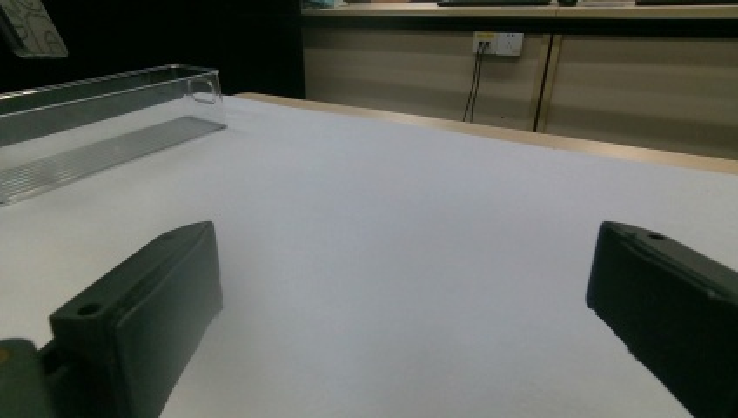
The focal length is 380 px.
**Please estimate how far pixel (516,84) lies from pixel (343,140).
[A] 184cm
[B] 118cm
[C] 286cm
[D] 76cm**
B

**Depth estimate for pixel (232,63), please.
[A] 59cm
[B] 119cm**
B

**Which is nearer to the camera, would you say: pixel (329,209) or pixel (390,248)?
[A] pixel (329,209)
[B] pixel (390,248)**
B

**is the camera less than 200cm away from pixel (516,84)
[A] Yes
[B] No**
A

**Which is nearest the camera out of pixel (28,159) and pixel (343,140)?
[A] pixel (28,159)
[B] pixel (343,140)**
A

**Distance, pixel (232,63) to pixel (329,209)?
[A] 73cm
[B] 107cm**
B

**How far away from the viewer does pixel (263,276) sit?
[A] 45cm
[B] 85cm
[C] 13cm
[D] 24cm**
D

